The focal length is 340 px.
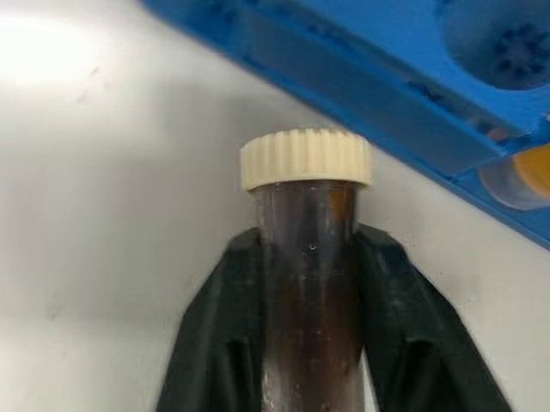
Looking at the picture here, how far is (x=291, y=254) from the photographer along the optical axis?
0.252 feet

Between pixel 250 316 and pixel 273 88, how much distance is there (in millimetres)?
75

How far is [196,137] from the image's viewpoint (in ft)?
0.36

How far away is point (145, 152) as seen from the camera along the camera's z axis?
109 mm

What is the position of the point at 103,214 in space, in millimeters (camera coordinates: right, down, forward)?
(-54, 2, 107)

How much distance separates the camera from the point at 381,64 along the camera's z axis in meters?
0.07

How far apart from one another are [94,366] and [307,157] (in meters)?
0.09

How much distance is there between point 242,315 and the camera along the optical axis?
0.211ft

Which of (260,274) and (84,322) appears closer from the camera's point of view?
(260,274)

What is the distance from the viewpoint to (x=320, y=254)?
0.08m

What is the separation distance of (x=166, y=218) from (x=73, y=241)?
1.20 inches

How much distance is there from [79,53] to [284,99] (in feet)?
0.23

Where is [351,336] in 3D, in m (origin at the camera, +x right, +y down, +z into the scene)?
(0.017, 0.029, 0.077)

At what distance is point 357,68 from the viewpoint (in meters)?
0.08

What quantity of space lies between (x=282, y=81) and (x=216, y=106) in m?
0.02

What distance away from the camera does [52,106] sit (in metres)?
0.11

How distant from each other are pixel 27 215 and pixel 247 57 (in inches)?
3.40

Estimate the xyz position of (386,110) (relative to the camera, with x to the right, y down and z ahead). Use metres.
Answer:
(0.029, -0.026, 0.090)

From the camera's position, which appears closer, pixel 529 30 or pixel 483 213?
pixel 529 30

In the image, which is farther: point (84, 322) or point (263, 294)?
point (84, 322)

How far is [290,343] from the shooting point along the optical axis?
75mm
